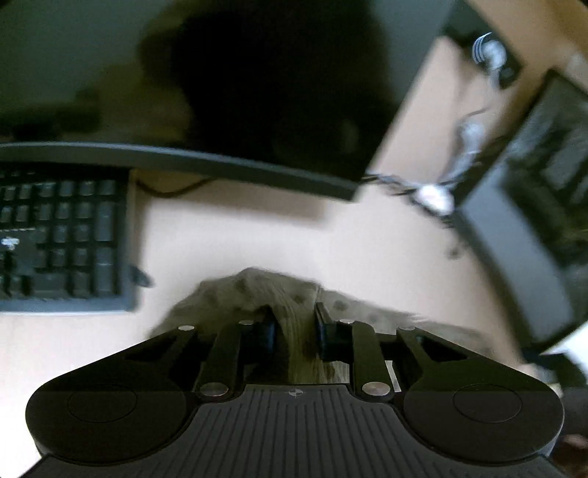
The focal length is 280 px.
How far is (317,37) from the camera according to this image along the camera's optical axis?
0.13m

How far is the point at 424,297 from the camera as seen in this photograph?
0.32 m

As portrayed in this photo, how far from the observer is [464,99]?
1.234 feet

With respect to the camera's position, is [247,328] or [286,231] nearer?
[247,328]

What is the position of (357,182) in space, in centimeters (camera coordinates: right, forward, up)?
(5.2, 21.8, 5.5)

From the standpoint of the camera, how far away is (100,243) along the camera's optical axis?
0.17m

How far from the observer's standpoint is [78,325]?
154 millimetres

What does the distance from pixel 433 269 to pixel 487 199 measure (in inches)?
7.71

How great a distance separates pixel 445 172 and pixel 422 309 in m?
0.34

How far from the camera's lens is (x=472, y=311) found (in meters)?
0.35

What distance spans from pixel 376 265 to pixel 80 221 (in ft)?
1.01

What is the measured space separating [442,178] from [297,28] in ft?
1.60

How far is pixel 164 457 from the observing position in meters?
0.04

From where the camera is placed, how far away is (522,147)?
33.6cm

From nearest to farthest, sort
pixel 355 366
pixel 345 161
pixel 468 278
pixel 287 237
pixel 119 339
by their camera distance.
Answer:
pixel 355 366
pixel 119 339
pixel 345 161
pixel 287 237
pixel 468 278

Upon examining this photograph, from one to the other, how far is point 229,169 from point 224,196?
123 millimetres

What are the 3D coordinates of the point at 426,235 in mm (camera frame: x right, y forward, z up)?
(221, 425, 23)

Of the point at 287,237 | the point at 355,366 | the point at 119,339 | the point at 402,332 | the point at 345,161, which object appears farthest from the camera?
the point at 287,237

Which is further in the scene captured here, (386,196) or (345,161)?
(386,196)

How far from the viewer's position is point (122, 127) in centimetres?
13.9

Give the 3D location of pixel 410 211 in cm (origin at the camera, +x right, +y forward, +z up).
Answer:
(20.6, 45.7, 6.7)

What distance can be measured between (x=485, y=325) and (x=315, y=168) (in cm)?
35.3

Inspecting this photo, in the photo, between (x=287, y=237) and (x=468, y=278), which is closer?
(x=287, y=237)
